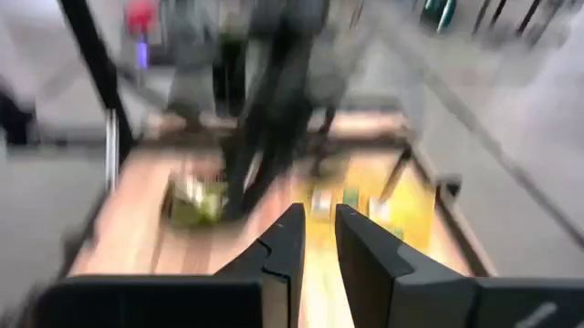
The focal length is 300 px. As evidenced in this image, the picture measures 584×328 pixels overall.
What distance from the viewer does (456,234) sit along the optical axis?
0.63 meters

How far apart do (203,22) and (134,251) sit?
3.423ft

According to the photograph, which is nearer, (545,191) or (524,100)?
(545,191)

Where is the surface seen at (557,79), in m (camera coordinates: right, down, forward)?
(3.288, -1.060, 3.639)

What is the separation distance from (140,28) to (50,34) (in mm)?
3229

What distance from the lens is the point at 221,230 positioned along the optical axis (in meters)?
0.60

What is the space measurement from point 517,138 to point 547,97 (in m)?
1.11

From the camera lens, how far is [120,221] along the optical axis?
23.74 inches

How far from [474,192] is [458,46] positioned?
3.25 m

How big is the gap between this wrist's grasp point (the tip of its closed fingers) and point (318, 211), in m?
0.55

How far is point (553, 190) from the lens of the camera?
7.172ft

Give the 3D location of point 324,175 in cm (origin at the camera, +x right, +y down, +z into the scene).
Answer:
(7.9, 2.5, 72.4)

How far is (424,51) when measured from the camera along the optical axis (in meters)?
4.12

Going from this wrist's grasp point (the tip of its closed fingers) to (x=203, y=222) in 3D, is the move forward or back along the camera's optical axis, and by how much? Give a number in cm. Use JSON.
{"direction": "forward", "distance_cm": 48.0}

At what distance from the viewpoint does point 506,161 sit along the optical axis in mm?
2410

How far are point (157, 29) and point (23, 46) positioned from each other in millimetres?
3071

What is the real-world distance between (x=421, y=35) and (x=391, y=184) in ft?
15.82

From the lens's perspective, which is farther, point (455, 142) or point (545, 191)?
point (455, 142)

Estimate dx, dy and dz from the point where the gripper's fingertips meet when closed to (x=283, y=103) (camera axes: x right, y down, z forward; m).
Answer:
(-0.020, -0.082, 0.196)

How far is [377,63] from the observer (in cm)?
367.6

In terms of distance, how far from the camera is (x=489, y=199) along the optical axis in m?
2.07

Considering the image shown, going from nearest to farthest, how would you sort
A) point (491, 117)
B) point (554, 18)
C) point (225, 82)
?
point (225, 82)
point (491, 117)
point (554, 18)

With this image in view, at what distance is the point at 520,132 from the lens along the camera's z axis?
2745 mm

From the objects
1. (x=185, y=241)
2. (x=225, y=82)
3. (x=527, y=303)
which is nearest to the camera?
(x=527, y=303)

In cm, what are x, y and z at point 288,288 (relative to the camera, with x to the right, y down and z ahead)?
(-0.1, 2.6, 6.2)

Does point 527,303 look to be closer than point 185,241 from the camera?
Yes

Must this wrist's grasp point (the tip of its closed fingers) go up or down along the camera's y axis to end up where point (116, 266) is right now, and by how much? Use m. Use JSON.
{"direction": "down", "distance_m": 0.163}
